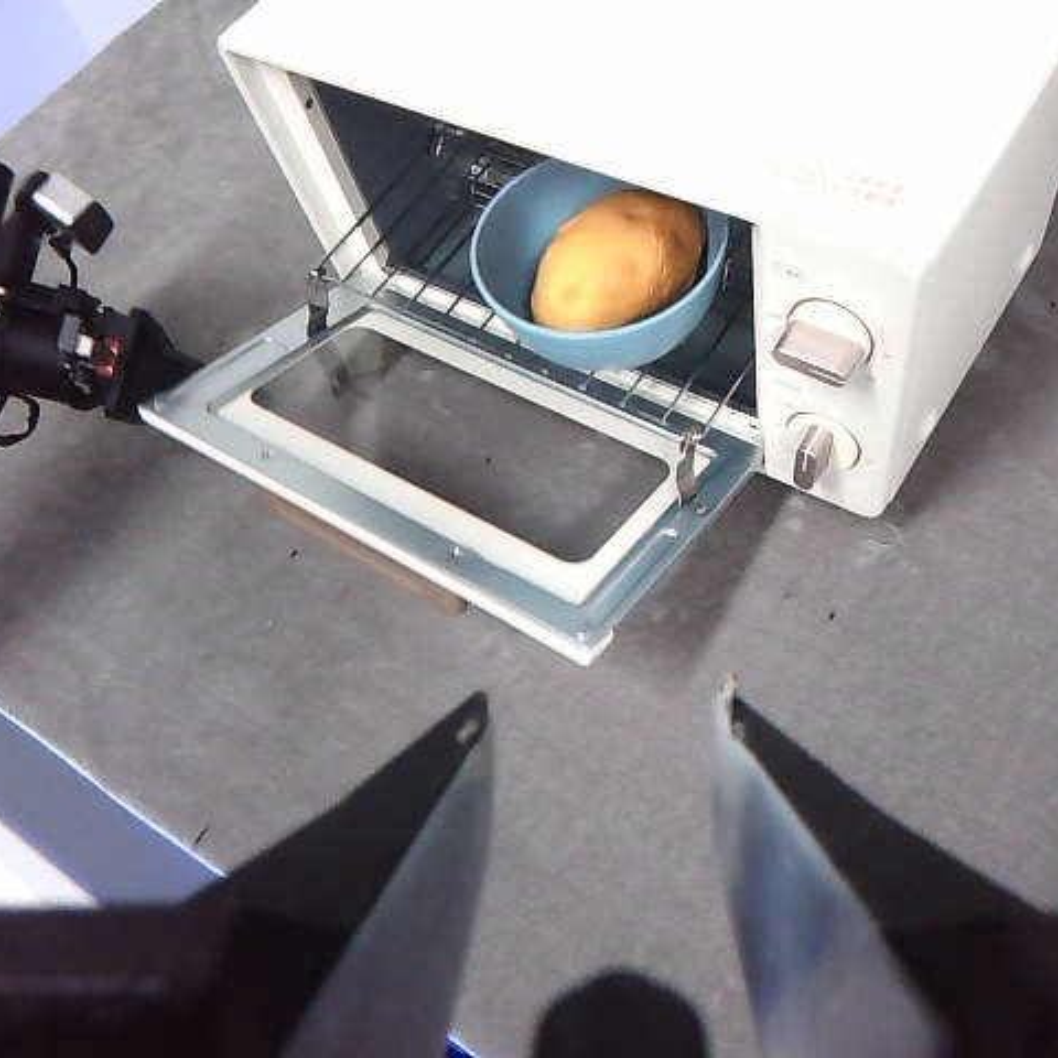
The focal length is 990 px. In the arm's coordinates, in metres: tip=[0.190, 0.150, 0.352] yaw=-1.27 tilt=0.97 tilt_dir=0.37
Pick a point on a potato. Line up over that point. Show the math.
Potato: at (613, 258)
Going straight down, the gripper lands at: (678, 1046)
Error right in the image ≈ -0.013 m
Error up in the image ≈ 0.298 m
Image right, in the arm's axes = (cos(yaw), sin(yaw)) = (cos(-1.27), sin(-1.27)) = (0.296, -0.955)
Image up, in the arm's axes = (-sin(yaw), cos(yaw)) = (0.955, 0.296)
Move = error right × image right + error up × image up = -0.013 × (0.296, -0.955) + 0.298 × (0.955, 0.296) = (0.281, 0.101) m
Target = tip + move = (0.190, 0.150) + (0.281, 0.101) = (0.471, 0.251) m
Distance to move = √(0.281² + 0.101²) = 0.299 m
Lined up to begin with (within 0.02 m)? 0.299 ≥ 0.02, so no
